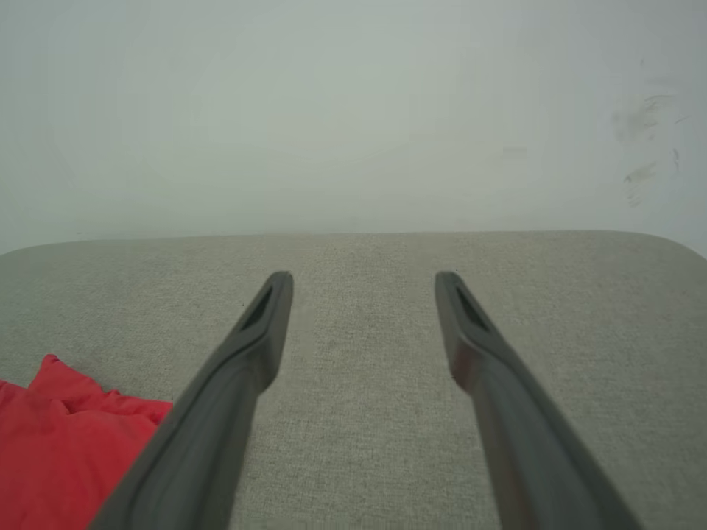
> What's the camera's distance to pixel column 432, row 195 in centimetres? Reply in plain English.
About 63.3 centimeters.
> What's the camera's distance to pixel column 141, row 37 in centimetres? Reply in plain English.
About 57.0 centimeters.
> What's the camera's distance to pixel column 255, row 46 in centimetres? Reply in plain English.
About 55.1 centimeters.
